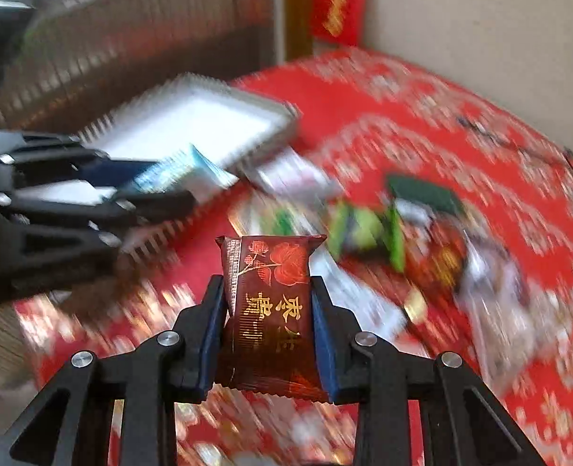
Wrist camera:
(1) How far away does pixel column 15, row 201 sit from the point where this was shot? No need to be exact.
Solution: ~80 mm.
(2) How far back from the lens is pixel column 211, row 63? No need to be exact.
Solution: ~597 mm.
(3) Is pixel column 457, row 251 out past 99 mm from the camera?
Solution: Yep.
(4) How long would a straight line from pixel column 457, row 251 to pixel column 307, row 12 be? No need to be exact.
Solution: ~745 mm.
(5) When you look at this picture and think about how far things are from the camera, which would you say is nearer, pixel column 307, row 12 or pixel column 375, row 347?
Solution: Pixel column 375, row 347.
(6) Where along the depth axis is pixel column 364, row 43, counting from the camera? No need to be exact.
Solution: ~612 mm.
(7) How far apart are pixel column 364, row 43 and pixel column 425, row 230 in real space, point to point? No need to be exact.
Solution: ~597 mm.
(8) Roughly how far is pixel column 211, row 63 from pixel column 15, row 201 in the actual scene? No need to be exact.
Solution: ~653 mm.
